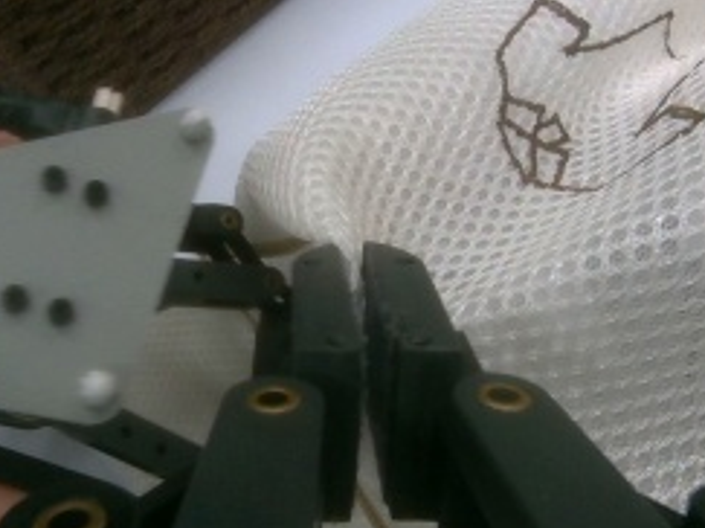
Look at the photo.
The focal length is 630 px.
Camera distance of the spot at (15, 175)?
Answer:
97 mm
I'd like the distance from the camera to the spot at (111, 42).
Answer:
282 mm
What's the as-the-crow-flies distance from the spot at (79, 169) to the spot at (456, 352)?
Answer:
70 mm
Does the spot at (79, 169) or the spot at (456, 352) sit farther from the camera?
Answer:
the spot at (79, 169)
